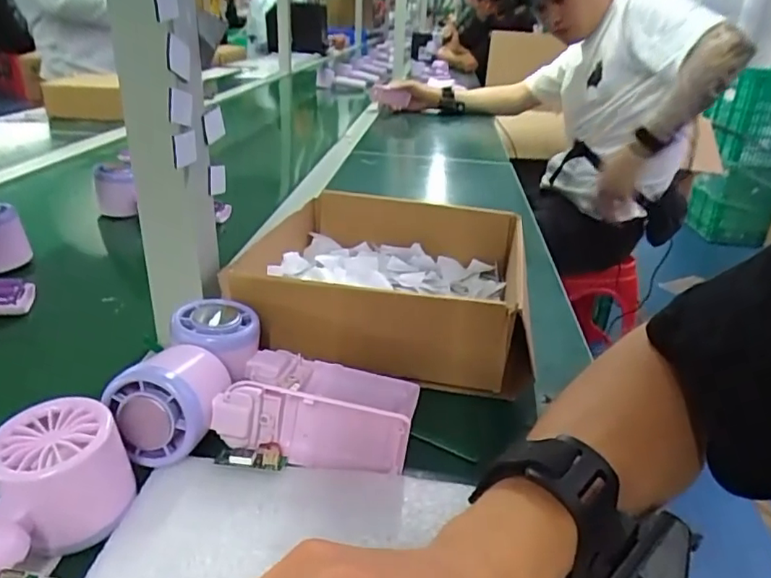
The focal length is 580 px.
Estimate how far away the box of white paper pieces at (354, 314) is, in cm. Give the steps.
Edges: (218, 275), (528, 314)
True size ≈ 27.1 cm
Size in pixels = √((528 - 218)² + (314 - 275)²) = 312 px
Distance from the camera = focal length · true size / size in pixels = 580 · 27.1 / 312 = 50.4 cm
